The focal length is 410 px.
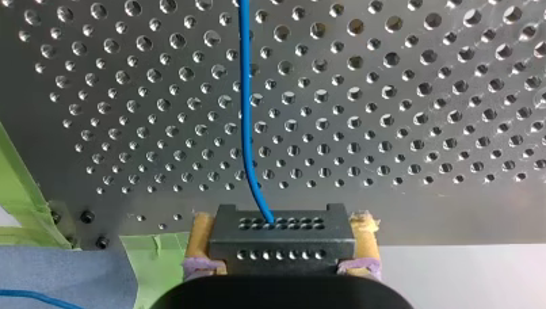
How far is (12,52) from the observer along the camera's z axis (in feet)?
0.815

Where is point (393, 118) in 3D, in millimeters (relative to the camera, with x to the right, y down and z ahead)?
(75, -22, 254)

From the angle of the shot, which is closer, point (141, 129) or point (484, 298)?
point (141, 129)

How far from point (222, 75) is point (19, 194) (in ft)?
0.655

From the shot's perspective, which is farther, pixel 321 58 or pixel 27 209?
pixel 27 209

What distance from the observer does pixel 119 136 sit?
279 millimetres

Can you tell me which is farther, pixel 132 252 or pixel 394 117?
pixel 132 252

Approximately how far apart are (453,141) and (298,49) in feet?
0.383

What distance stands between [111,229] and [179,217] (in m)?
0.060

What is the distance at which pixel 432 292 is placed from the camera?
35.6cm

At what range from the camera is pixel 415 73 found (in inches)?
9.27

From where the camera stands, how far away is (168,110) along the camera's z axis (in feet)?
0.865

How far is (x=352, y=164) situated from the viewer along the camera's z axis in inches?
10.92

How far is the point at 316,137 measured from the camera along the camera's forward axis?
10.49 inches

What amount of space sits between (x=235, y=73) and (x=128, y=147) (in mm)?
97

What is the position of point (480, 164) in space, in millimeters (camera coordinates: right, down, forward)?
(138, 7, 271)

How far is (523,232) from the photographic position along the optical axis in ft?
0.989

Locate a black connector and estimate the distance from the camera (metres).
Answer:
[277,237], 0.108 metres

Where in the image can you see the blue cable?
(247, 102)
